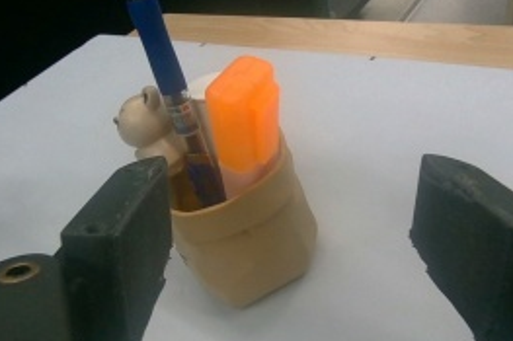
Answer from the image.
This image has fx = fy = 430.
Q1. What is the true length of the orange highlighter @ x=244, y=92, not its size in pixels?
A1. approximately 4.7 cm

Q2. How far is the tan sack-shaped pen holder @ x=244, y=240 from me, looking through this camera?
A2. approximately 18.1 cm

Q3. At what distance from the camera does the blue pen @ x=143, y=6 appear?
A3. approximately 15.7 cm

